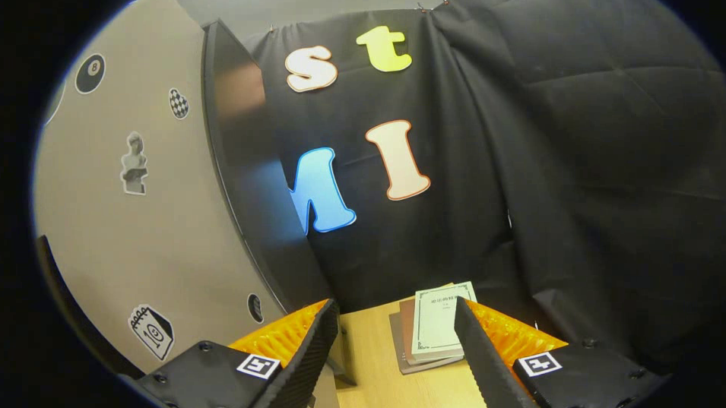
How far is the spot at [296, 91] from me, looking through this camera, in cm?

78.8 cm

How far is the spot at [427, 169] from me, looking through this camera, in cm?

83.4 cm

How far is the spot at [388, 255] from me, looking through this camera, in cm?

84.9 cm

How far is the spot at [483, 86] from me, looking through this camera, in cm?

68.3 cm

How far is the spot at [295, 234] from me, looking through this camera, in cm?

56.3 cm

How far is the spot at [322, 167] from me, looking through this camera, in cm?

80.7 cm

